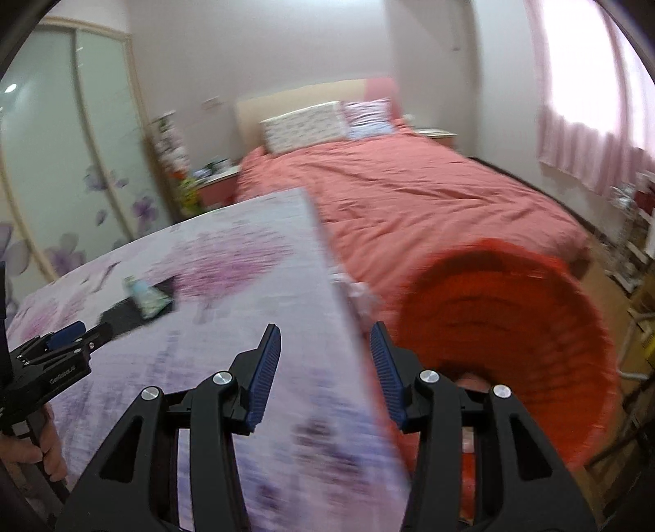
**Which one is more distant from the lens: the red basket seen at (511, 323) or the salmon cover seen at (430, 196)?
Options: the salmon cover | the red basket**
the salmon cover

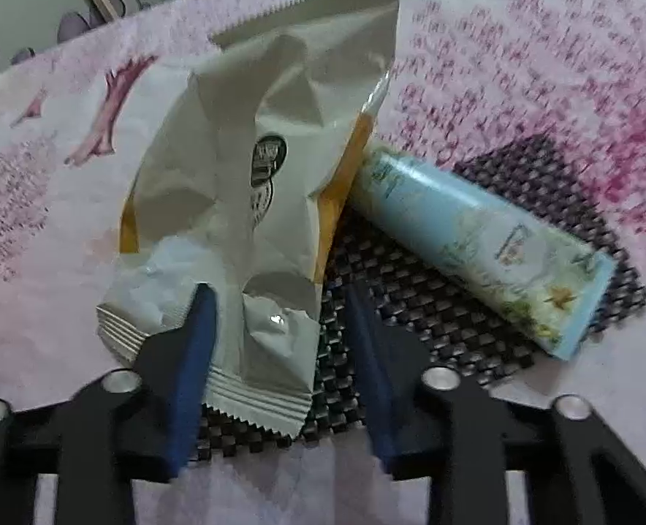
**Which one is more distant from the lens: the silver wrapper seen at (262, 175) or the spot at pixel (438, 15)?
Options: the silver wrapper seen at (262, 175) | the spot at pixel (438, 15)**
the spot at pixel (438, 15)

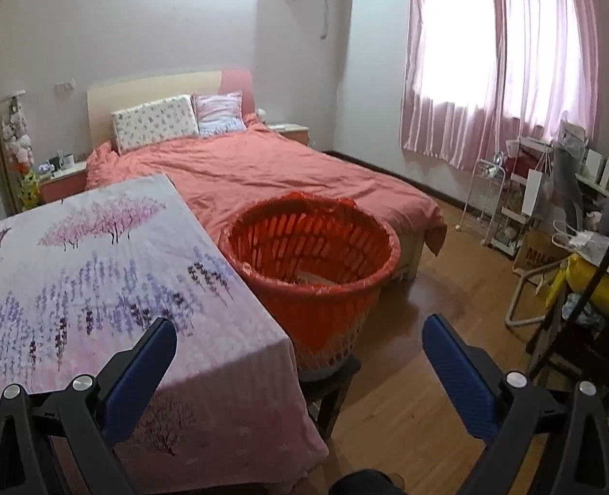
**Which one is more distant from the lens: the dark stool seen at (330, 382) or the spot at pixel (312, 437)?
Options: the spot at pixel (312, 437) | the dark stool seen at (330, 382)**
the dark stool seen at (330, 382)

